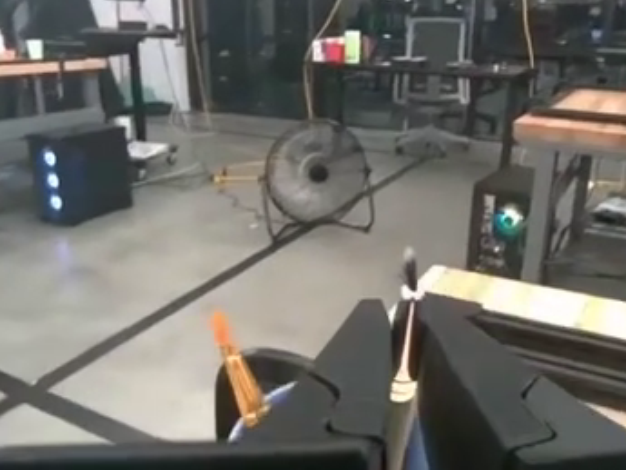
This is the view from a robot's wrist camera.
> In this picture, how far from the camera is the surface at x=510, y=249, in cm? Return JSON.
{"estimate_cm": 208.9}
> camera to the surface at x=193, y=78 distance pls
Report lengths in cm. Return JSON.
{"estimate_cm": 513.8}
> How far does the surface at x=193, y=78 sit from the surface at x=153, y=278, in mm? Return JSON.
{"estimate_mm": 2947}
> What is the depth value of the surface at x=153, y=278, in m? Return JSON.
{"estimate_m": 2.643}
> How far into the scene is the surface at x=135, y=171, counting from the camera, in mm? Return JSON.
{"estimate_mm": 3902}
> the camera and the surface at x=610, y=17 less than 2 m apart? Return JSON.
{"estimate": false}
